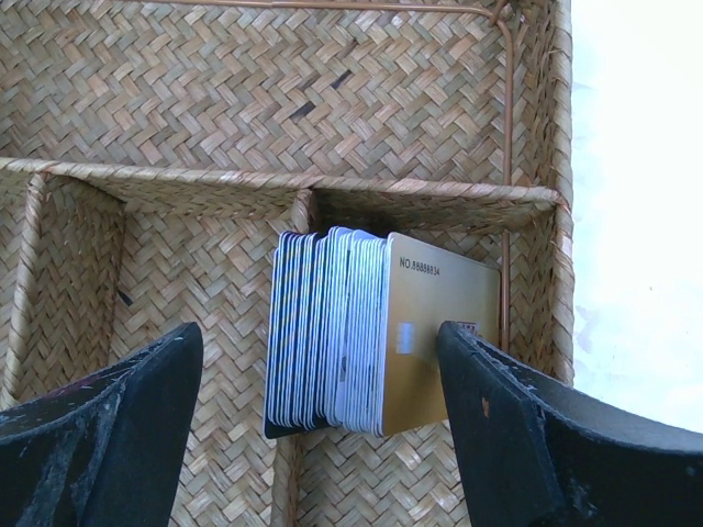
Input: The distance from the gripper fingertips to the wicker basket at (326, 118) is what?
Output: 10.6cm
